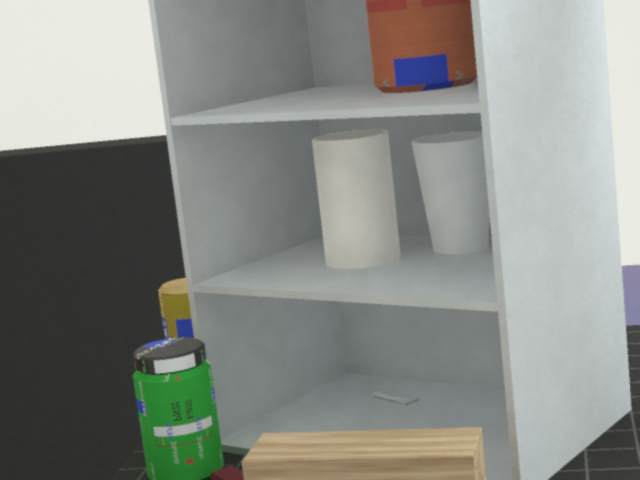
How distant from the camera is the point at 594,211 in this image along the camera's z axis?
3.389 feet

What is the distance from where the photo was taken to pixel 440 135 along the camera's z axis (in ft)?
3.707

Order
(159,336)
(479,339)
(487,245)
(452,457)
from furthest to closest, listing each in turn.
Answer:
(159,336) → (479,339) → (487,245) → (452,457)

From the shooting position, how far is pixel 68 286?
112.10 inches

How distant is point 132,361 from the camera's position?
2858 mm

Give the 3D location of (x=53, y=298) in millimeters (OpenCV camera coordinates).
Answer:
(-608, 134, 2860)

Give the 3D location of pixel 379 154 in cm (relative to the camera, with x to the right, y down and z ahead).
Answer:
(5.1, -7.3, 107.3)

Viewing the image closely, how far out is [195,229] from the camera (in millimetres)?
1095

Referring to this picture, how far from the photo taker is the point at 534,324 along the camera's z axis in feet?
3.117

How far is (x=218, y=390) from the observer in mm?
1125

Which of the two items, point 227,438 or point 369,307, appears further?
point 369,307

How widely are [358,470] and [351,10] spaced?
48.3cm

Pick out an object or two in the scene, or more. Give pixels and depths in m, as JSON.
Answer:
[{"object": "cup", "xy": [454, 190], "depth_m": 1.077}, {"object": "mug", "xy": [356, 198], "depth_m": 1.071}]

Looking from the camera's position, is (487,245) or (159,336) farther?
(159,336)

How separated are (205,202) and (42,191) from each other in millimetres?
1785

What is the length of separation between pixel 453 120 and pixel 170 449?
0.391m

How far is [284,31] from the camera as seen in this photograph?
1.189 m

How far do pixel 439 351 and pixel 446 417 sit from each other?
0.105 m
